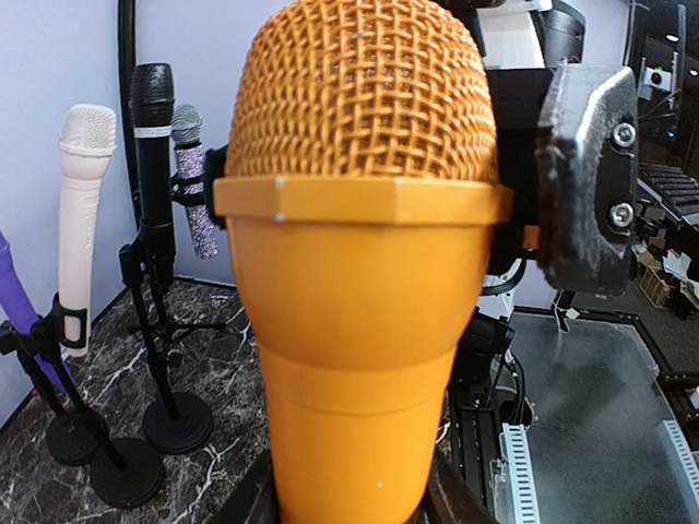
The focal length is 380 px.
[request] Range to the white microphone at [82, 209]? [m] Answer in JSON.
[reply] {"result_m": 0.246}
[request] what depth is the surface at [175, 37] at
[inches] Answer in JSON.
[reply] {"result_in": 24.5}
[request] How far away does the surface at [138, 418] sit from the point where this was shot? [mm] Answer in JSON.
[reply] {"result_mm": 493}
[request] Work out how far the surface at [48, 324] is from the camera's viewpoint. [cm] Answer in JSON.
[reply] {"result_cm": 27.8}
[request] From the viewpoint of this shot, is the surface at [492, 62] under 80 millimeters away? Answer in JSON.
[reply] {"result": false}
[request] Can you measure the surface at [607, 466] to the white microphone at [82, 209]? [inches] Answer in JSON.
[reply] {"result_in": 29.9}
